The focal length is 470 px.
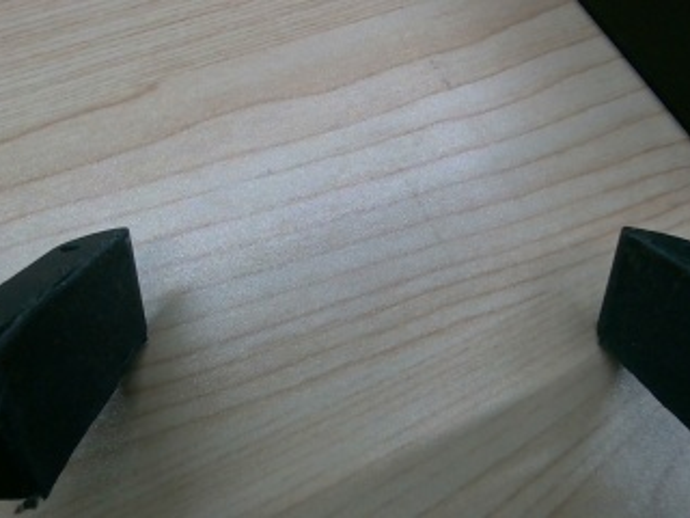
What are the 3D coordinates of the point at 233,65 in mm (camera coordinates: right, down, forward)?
(-29, -50, 121)

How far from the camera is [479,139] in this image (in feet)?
0.375

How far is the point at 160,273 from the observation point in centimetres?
9.9

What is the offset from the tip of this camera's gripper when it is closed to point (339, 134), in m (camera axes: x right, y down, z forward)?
(-0.010, -0.032, 0.002)

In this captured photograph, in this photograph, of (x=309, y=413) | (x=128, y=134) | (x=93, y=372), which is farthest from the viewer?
(x=128, y=134)

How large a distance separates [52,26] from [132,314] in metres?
0.095

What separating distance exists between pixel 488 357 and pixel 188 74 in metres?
0.100

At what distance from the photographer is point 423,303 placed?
0.098 meters

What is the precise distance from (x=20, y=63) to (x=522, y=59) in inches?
5.19

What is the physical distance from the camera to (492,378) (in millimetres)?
93

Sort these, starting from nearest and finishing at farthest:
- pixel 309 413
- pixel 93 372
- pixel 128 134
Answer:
pixel 93 372 → pixel 309 413 → pixel 128 134

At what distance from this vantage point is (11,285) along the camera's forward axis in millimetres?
61

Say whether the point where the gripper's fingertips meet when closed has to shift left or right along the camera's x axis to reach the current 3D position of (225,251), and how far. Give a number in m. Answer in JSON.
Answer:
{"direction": "left", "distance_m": 0.034}

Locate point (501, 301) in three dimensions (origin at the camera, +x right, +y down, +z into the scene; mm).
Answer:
(33, 9, 99)

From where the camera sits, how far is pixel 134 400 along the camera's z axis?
9.0cm

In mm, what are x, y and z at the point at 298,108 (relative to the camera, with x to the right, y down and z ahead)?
(-12, -37, 116)

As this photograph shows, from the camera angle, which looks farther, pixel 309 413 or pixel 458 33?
pixel 458 33

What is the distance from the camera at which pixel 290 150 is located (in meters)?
0.112

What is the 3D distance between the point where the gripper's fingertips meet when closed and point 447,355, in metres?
0.027

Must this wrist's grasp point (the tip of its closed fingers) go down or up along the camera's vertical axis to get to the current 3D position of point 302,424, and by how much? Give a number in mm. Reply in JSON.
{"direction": "down", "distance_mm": 29}

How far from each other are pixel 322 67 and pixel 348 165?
0.099ft

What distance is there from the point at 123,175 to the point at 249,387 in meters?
0.058

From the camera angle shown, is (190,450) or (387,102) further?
(387,102)

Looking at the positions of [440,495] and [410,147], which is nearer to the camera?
[440,495]

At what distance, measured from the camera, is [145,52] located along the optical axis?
12.2 centimetres

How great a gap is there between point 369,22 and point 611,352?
102 millimetres

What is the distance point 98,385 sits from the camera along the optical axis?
69 mm
